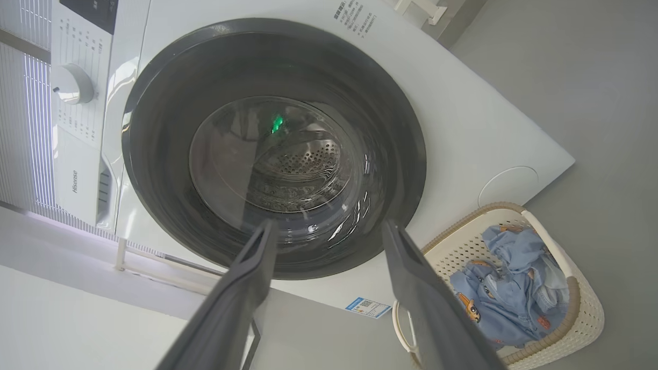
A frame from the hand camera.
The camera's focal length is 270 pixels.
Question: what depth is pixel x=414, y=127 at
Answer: 351 mm

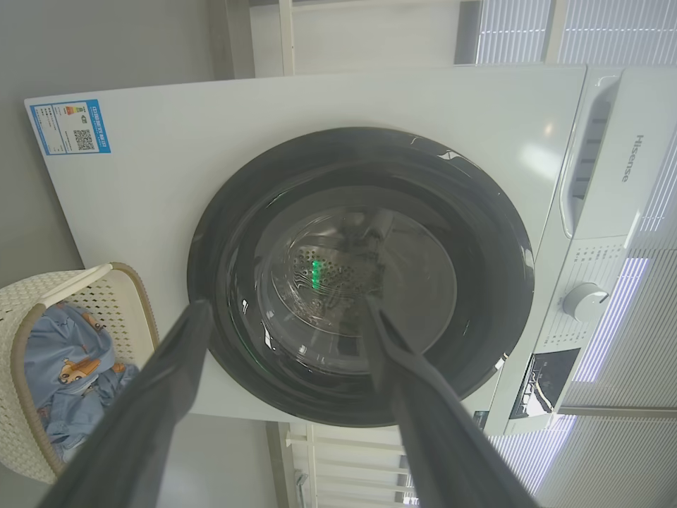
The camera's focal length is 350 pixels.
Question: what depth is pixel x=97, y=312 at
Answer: 491 mm

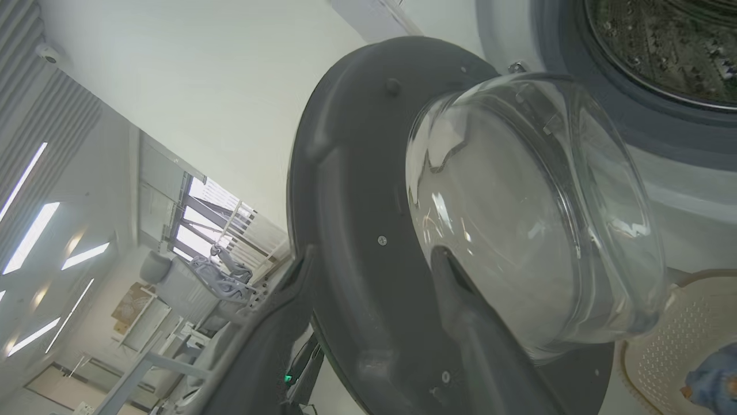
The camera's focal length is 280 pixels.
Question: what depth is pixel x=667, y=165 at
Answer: 324 mm

